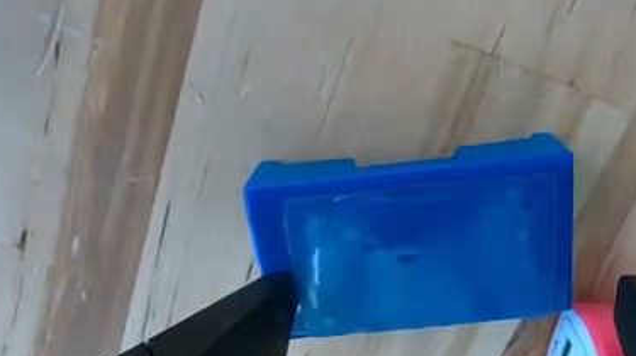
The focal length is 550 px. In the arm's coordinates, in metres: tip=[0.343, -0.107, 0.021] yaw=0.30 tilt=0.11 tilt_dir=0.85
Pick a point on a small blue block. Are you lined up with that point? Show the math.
Small blue block: pixel (421, 243)
Going straight down, the gripper lands at: (449, 301)
Error right in the picture ~ -0.005 m
Error up in the picture ~ 0.013 m
Picture right, in the arm's axes = (cos(yaw), sin(yaw)) = (cos(0.30), sin(0.30)) = (0.955, 0.296)
Picture up, in the arm's axes = (-sin(yaw), cos(yaw)) = (-0.296, 0.955)
Move = error right * picture right + error up * picture up = -0.005 * (0.955, 0.296) + 0.013 * (-0.296, 0.955) = (-0.009, 0.011) m
New position = tip + move = (0.343, -0.107) + (-0.009, 0.011) = (0.334, -0.096) m
Length of the move = sqrt((-0.009)**2 + 0.011**2) = 0.014 m
Lined up (within 0.02 m)? 0.014 < 0.02, so yes
